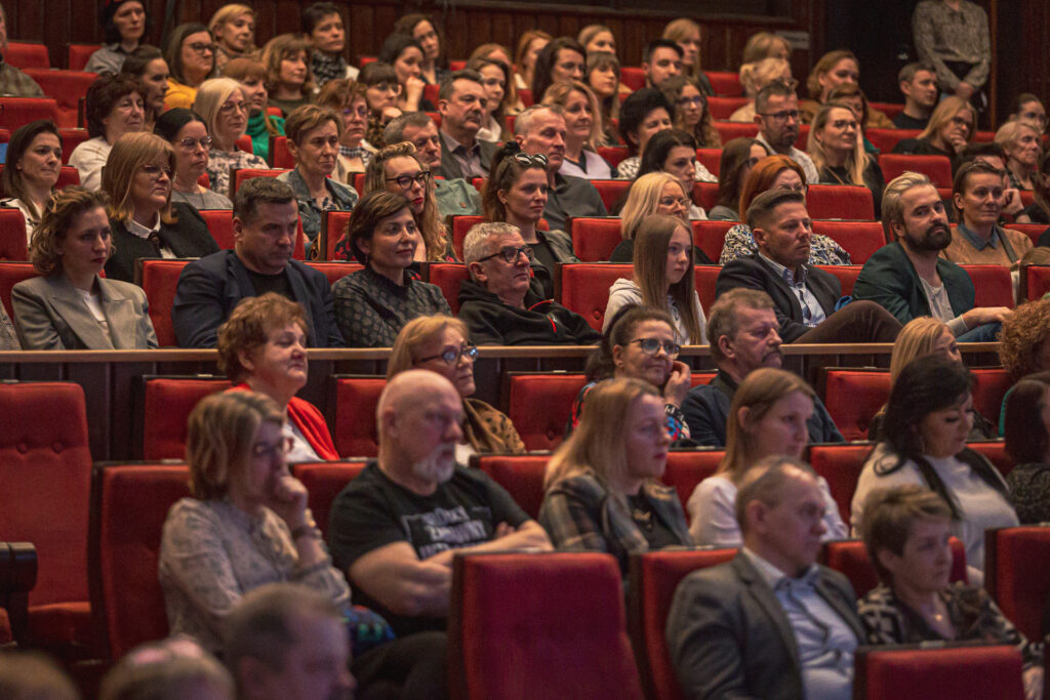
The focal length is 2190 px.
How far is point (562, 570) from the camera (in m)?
4.538
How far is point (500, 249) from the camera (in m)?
6.474
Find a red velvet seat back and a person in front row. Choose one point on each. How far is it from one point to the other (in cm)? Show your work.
Red velvet seat back: at (131, 550), depth ≈ 472.7 cm
Person in front row: at (420, 508), depth ≈ 481.0 cm
Offset across the image ≈ 62.5 cm
Depth offset = 481.0 − 472.7 = 8.3 cm
Straight-line distance = √(offset across the image² + depth offset²) = √(62.5² + 8.3²) = 63.0 cm
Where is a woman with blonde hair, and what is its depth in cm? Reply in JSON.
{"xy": [613, 478], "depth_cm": 494.8}
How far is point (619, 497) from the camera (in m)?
4.938
